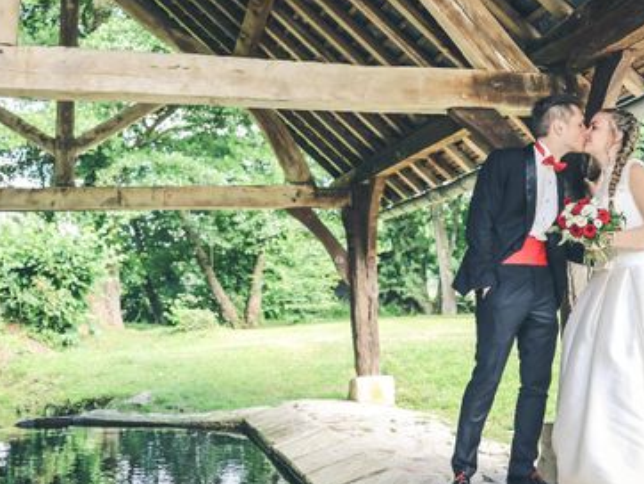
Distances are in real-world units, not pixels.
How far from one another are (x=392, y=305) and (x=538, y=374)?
24.3 metres

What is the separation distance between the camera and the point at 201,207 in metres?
9.36

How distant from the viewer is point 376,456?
5.64m

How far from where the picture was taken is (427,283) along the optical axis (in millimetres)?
29977

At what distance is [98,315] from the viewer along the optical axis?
18.3 m

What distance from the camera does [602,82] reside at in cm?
492

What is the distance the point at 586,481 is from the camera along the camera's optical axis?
381 centimetres

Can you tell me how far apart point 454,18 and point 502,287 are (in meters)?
1.93

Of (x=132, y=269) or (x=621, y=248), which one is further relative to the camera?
(x=132, y=269)

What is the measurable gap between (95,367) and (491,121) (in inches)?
390

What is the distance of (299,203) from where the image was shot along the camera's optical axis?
9.35 meters

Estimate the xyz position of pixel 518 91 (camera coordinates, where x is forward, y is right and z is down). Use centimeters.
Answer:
(515, 120, -92)

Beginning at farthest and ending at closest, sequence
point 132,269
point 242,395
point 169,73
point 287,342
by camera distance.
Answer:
point 132,269 → point 287,342 → point 242,395 → point 169,73

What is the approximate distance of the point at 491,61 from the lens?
5.21 meters

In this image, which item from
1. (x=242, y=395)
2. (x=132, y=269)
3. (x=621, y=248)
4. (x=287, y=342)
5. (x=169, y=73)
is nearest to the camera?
(x=621, y=248)

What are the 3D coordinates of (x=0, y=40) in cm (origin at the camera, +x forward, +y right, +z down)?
(447, -171, -108)

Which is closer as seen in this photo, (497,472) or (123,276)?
(497,472)

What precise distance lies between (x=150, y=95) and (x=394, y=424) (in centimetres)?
372

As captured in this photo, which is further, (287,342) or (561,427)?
(287,342)

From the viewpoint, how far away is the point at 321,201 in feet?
30.9

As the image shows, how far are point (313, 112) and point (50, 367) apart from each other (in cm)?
631

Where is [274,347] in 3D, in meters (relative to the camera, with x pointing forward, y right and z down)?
(15.60, -0.85, 1.91)

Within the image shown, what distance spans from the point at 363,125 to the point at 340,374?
5547 mm
